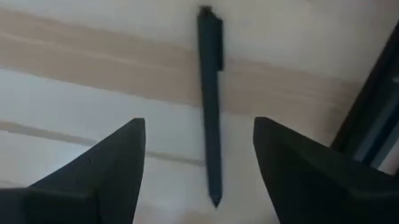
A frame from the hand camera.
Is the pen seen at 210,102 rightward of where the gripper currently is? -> yes
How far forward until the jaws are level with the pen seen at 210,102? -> 6 cm
